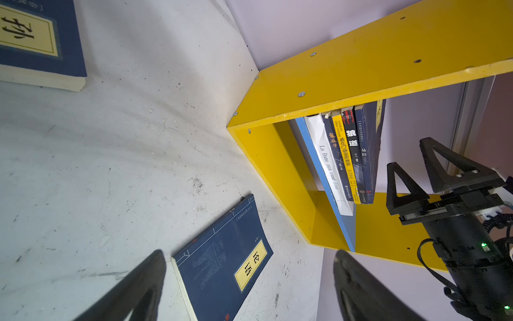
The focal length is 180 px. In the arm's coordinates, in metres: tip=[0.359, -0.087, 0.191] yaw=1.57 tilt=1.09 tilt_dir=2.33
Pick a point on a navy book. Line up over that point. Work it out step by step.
Navy book: at (218, 265)
Spot straight below the gripper: (117, 229)
Gap right in the picture ≈ 0.137 m
Gap up in the picture ≈ -0.068 m
Picture right, in the arm's axes = (cos(yaw), sin(yaw)) = (cos(1.57), sin(1.57)) = (0.001, 1.000)
Picture up, in the arm's axes = (-sin(yaw), cos(yaw)) = (-1.000, 0.001)
Move = gap right × picture right + gap up × picture up = 0.137 × (0.001, 1.000) + (-0.068) × (-1.000, 0.001) = (0.068, 0.137) m
Target = tip + move = (0.359, -0.087) + (0.068, 0.137) = (0.427, 0.050) m
Length of the move = √(0.068² + 0.137²) = 0.153 m
Lined up already (within 0.02 m)? 0.153 ≥ 0.02, so no
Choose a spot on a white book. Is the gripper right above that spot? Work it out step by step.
White book: at (314, 122)
Spot straight below the gripper: (117, 229)
Gap right in the picture ≈ 0.167 m
Gap up in the picture ≈ 0.127 m
Picture right, in the arm's axes = (cos(yaw), sin(yaw)) = (cos(1.57), sin(1.57)) = (0.001, 1.000)
Picture up, in the arm's axes = (-sin(yaw), cos(yaw)) = (-1.000, 0.001)
Move = gap right × picture right + gap up × picture up = 0.167 × (0.001, 1.000) + 0.127 × (-1.000, 0.001) = (-0.127, 0.167) m
Target = tip + move = (0.359, -0.087) + (-0.127, 0.167) = (0.232, 0.080) m
Length of the move = √((-0.127)² + 0.167²) = 0.210 m
Lined up (within 0.02 m)? 0.210 ≥ 0.02, so no
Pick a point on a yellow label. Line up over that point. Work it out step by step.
Yellow label: at (246, 270)
Spot straight below the gripper: (117, 229)
Gap right in the picture ≈ 0.203 m
Gap up in the picture ≈ -0.093 m
Picture right, in the arm's axes = (cos(yaw), sin(yaw)) = (cos(1.57), sin(1.57)) = (0.001, 1.000)
Picture up, in the arm's axes = (-sin(yaw), cos(yaw)) = (-1.000, 0.001)
Move = gap right × picture right + gap up × picture up = 0.203 × (0.001, 1.000) + (-0.093) × (-1.000, 0.001) = (0.093, 0.203) m
Target = tip + move = (0.359, -0.087) + (0.093, 0.203) = (0.452, 0.116) m
Length of the move = √(0.093² + 0.203²) = 0.223 m
Lined up already (within 0.02 m)? 0.223 ≥ 0.02, so no
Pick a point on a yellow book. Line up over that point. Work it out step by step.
Yellow book: at (335, 114)
Spot straight below the gripper: (117, 229)
Gap right in the picture ≈ 0.160 m
Gap up in the picture ≈ 0.128 m
Picture right, in the arm's axes = (cos(yaw), sin(yaw)) = (cos(1.57), sin(1.57)) = (0.001, 1.000)
Picture up, in the arm's axes = (-sin(yaw), cos(yaw)) = (-1.000, 0.001)
Move = gap right × picture right + gap up × picture up = 0.160 × (0.001, 1.000) + 0.128 × (-1.000, 0.001) = (-0.128, 0.160) m
Target = tip + move = (0.359, -0.087) + (-0.128, 0.160) = (0.231, 0.073) m
Length of the move = √((-0.128)² + 0.160²) = 0.205 m
Lined up already (within 0.02 m)? 0.205 ≥ 0.02, so no
